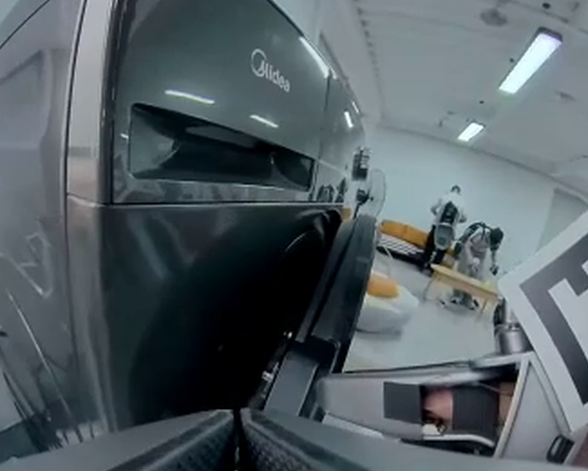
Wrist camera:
What is the depth value of the spot at [465, 394]? Give it in meters. No need to be exact. Tell me briefly.
Answer:
About 0.1 m from the camera.
Camera-to-spot at [445, 410] range? Give it in meters. No need to be exact. Tell me briefly.
Answer:
Its depth is about 0.1 m.
Is the spot at [386, 238] less than 4 m away from where the picture was taken?
Answer:
No.
